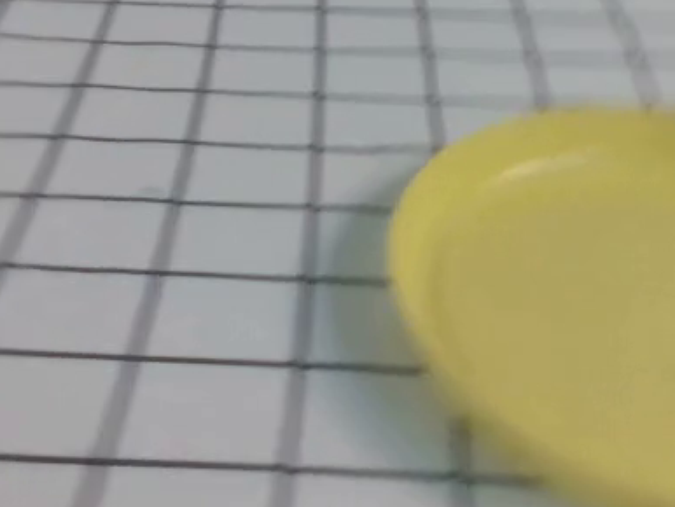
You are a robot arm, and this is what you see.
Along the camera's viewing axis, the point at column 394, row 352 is 32 centimeters out.
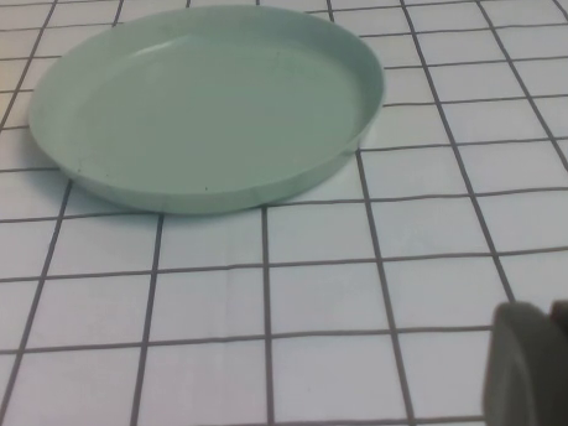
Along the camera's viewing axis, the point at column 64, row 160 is 37 centimeters out.
